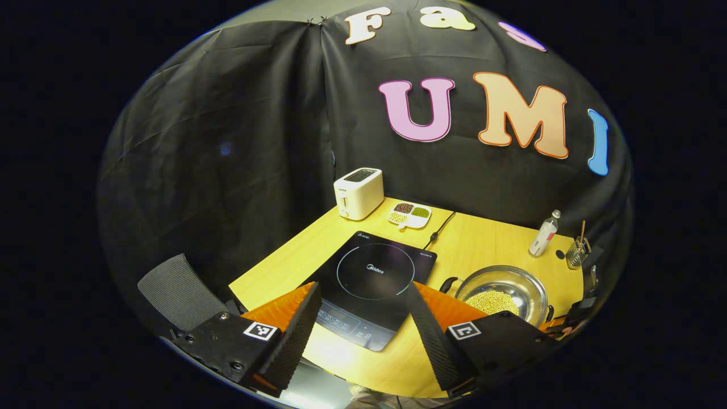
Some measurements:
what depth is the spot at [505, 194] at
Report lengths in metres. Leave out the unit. 0.492
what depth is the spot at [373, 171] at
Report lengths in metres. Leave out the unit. 0.652
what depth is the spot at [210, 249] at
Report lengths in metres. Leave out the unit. 0.471
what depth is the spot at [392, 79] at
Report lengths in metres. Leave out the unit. 0.485
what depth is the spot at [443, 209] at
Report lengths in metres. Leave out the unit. 0.656
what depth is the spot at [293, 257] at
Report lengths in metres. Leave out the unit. 0.488
